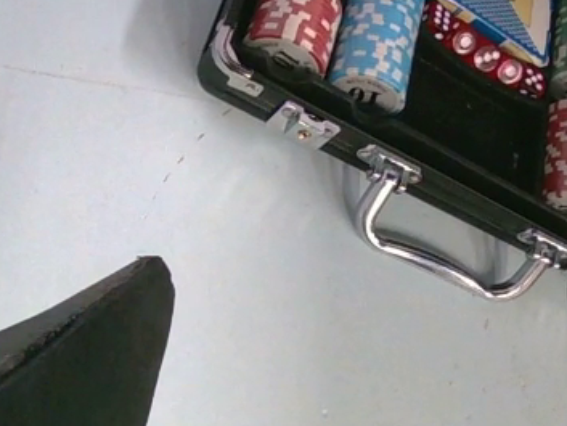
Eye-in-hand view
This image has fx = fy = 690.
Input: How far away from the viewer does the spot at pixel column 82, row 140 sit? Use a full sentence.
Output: The spot at pixel column 82, row 140 appears at a camera distance of 29.4cm.
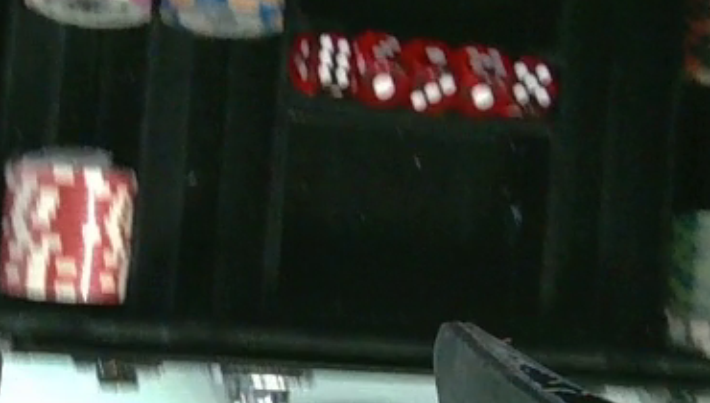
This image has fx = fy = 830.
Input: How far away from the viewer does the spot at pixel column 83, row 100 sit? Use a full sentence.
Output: The spot at pixel column 83, row 100 appears at a camera distance of 26.8cm.
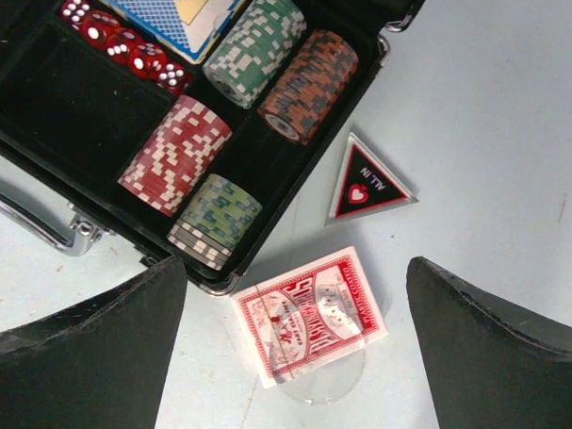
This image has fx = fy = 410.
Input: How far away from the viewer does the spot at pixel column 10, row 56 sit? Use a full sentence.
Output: The spot at pixel column 10, row 56 appears at a camera distance of 26.4cm.
